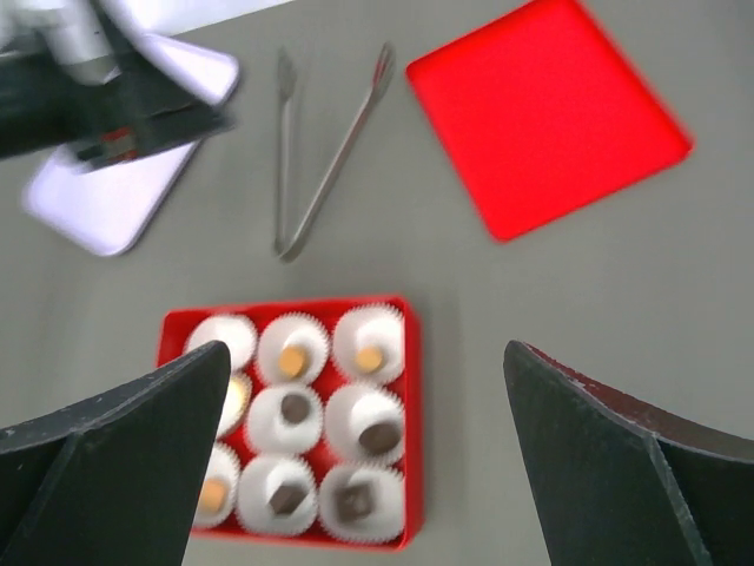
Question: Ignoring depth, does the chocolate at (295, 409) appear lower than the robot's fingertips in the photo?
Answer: yes

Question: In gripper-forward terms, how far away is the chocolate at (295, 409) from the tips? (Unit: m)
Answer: 0.110 m

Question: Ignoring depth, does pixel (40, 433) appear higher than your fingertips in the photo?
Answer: no

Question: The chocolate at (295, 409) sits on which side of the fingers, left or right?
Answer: left

